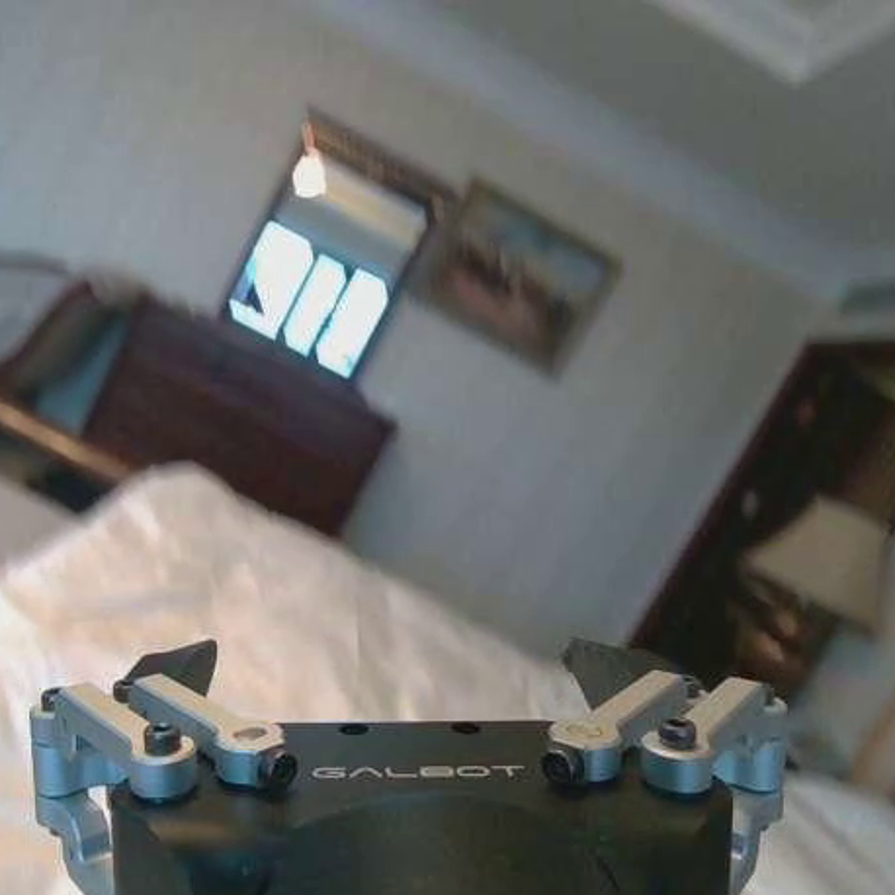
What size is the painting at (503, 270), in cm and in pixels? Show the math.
Actual span ≈ 76.6 cm
Edges: (444, 235), (587, 319)
Span in pixels = √((587 - 444)² + (319 - 235)²) = 166 px
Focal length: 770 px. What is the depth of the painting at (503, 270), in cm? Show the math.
Distance from the camera = focal length · actual span / span in pixels = 770 · 76.6 / 166 = 355.3 cm
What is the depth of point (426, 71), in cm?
335.2
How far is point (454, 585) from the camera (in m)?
3.729
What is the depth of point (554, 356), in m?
3.569
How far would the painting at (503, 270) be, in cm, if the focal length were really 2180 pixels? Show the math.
Distance from the camera = focal length · actual span / span in pixels = 2180 · 76.6 / 166 = 1006.0 cm
